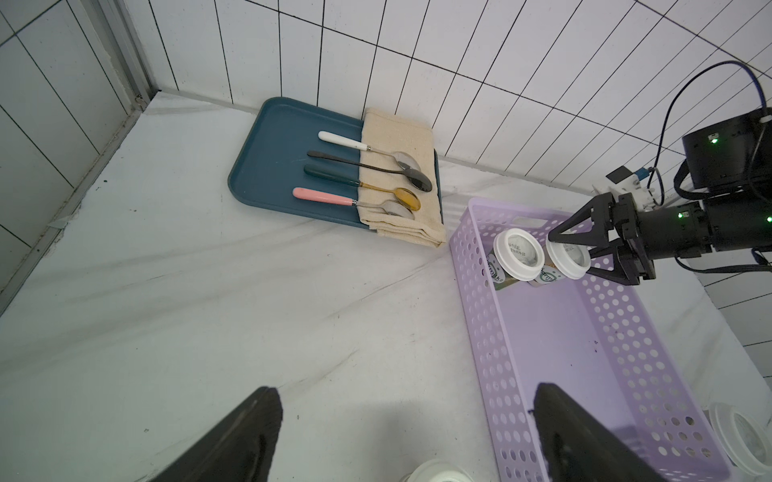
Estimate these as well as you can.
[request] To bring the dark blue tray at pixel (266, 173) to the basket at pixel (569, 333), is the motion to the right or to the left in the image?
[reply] right
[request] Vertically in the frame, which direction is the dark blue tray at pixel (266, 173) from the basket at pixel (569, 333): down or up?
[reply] up
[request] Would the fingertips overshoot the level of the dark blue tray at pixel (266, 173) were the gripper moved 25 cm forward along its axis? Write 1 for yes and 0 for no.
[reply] 0
